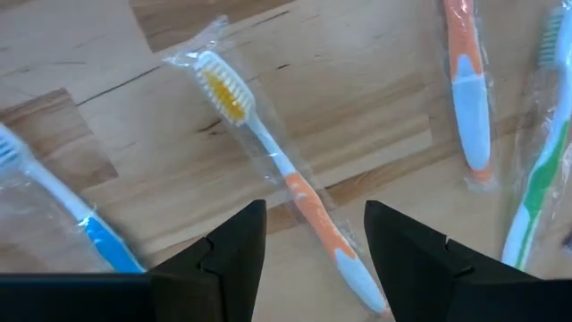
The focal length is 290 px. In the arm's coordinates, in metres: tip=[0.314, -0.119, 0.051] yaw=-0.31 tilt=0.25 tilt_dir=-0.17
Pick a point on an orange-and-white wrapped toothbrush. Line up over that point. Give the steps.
Orange-and-white wrapped toothbrush: pixel (286, 179)
Where the gripper would land: (284, 171)
Error right in the picture: about 0.002 m
Error up in the picture: about -0.005 m
Picture right, in the arm's axes = (cos(yaw), sin(yaw)) = (cos(-0.31), sin(-0.31)) = (0.952, -0.305)
Picture up, in the arm's axes = (-sin(yaw), cos(yaw)) = (0.305, 0.952)
Move = error right * picture right + error up * picture up = 0.002 * (0.952, -0.305) + (-0.005) * (0.305, 0.952) = (0.000, -0.005) m
Target = tip + move = (0.314, -0.119) + (0.000, -0.005) = (0.314, -0.124) m
Distance to move = sqrt(0.000^2 + (-0.005)^2) = 0.005 m
Already lined up (within 0.02 m)? 0.005 < 0.02, so yes
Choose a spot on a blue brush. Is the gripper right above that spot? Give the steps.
Blue brush: pixel (80, 219)
Where the gripper would land: (284, 171)
Error right in the picture: about -0.103 m
Error up in the picture: about -0.017 m
Picture right, in the arm's axes = (cos(yaw), sin(yaw)) = (cos(-0.31), sin(-0.31)) = (0.952, -0.305)
Picture up, in the arm's axes = (-sin(yaw), cos(yaw)) = (0.305, 0.952)
Move = error right * picture right + error up * picture up = -0.103 * (0.952, -0.305) + (-0.017) * (0.305, 0.952) = (-0.103, 0.015) m
Target = tip + move = (0.314, -0.119) + (-0.103, 0.015) = (0.211, -0.104) m
Distance to move = sqrt((-0.103)^2 + 0.015^2) = 0.104 m
Lined up (within 0.02 m)? 0.104 >= 0.02, so no
